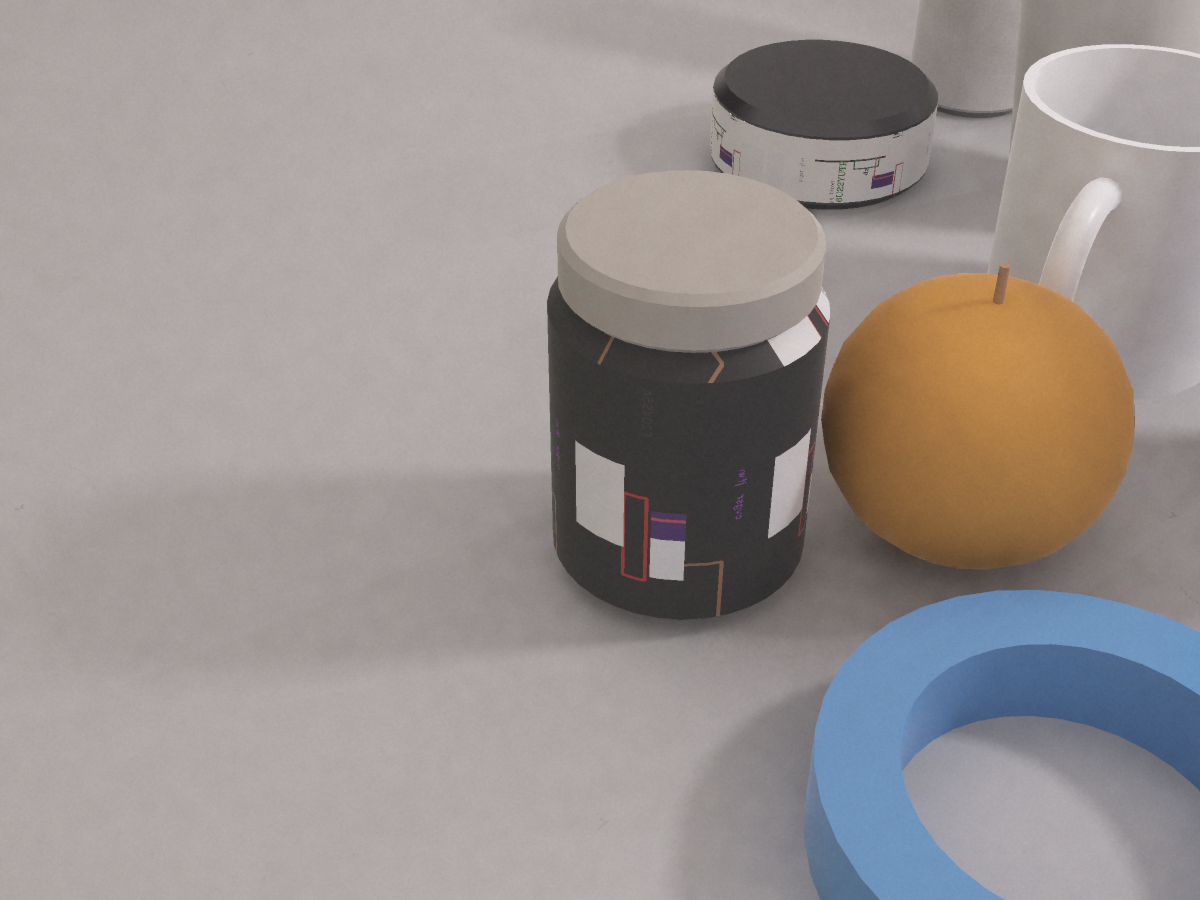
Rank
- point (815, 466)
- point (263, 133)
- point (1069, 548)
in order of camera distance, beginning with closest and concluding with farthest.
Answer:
point (1069, 548) < point (815, 466) < point (263, 133)

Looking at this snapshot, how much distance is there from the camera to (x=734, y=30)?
0.68 metres

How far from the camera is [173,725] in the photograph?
341 mm

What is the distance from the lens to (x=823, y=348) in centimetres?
33.6

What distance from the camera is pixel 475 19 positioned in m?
0.69

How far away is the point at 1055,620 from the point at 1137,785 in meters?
0.04

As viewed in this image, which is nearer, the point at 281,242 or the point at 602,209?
the point at 602,209

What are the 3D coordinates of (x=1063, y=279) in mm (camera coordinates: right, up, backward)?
(125, 46, -392)

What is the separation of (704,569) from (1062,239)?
138 mm

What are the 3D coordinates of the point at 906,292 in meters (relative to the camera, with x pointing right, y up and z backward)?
(0.078, 0.040, -0.369)

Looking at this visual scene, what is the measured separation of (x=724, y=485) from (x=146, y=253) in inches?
10.75

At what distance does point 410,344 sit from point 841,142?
0.17m

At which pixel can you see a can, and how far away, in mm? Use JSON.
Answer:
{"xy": [824, 121], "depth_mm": 521}

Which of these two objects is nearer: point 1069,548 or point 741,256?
point 741,256

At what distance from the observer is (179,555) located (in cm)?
38.8

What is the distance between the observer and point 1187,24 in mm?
465

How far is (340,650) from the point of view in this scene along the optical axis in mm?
360

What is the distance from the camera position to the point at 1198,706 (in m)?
0.32
